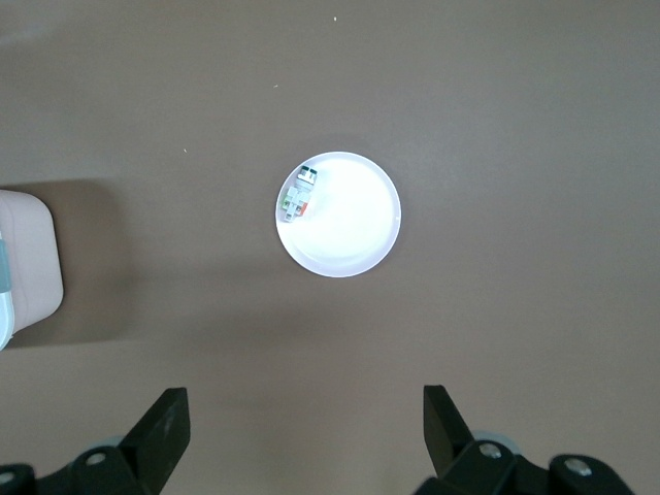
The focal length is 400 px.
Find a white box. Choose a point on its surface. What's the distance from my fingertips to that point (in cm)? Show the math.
Where the fingertips would meet: at (306, 394), depth ~ 16.4 cm
White box: at (31, 273), depth ~ 55.4 cm
Ahead = object depth - fingertip depth = 55.4 - 16.4 = 39.0 cm
Right of the fingertips ~ -41.1 cm
Down from the fingertips ~ -2.5 cm
Total distance = sqrt(ahead**2 + right**2 + down**2) = sqrt(39.0**2 + (-41.1)**2 + (-2.5)**2) = 56.7 cm
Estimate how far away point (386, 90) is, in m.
0.59
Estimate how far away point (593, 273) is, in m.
0.61
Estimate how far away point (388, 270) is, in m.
0.62
